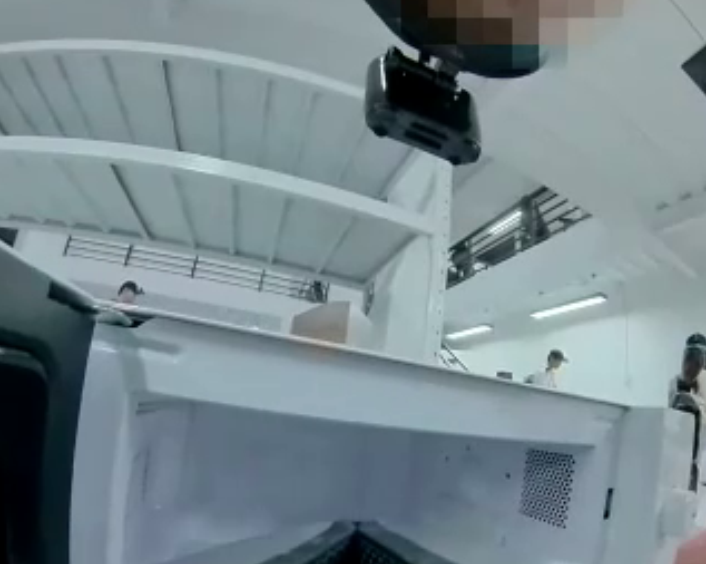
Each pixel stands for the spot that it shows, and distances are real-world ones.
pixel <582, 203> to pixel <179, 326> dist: 9.6 feet.
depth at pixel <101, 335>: 0.4 feet.
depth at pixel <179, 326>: 0.4 feet.
